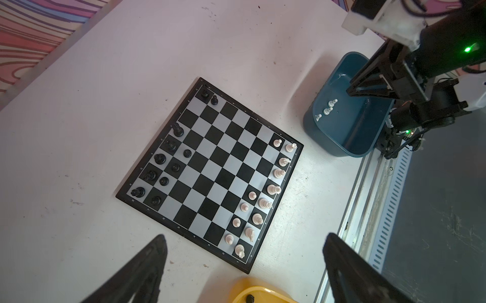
Question: Moving the white chessmen at pixel (238, 248) horizontally to reach the dark teal plastic tray at pixel (345, 131): right or left?
Answer: Right.

Question: Relative position in the image: is the black-and-silver checked chessboard at pixel (228, 137) right or left of the dark teal plastic tray at pixel (345, 131)?
Answer: Left.

Question: Would the robot find the black-and-silver checked chessboard at pixel (228, 137) too wide for its fingers, which open to 0.12 m? Write 1 for yes and 0 for no.
Answer: 1

Question: Express, in the camera's frame, the shift needed to bring the black-and-silver checked chessboard at pixel (228, 137) to the location of the white pawn at pixel (279, 173): left/right, up/down, forward/back.
Answer: Right 0.108 m, down 0.072 m, back 0.008 m.

Question: On the screen, to get to the white pawn at pixel (279, 173), which vertical direction does the white chessmen at pixel (238, 248) need to take?
Answer: Up.

Question: Is the white chessmen at pixel (238, 248) located up or down from the dark teal plastic tray at pixel (345, 131), as seen in the picture?
Answer: Down.

